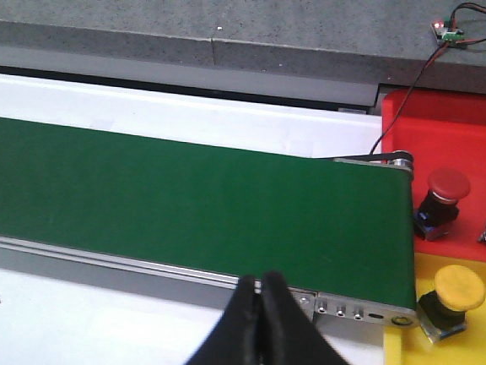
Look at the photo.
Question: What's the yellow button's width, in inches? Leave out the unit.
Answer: 1.4

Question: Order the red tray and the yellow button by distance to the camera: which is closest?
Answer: yellow button

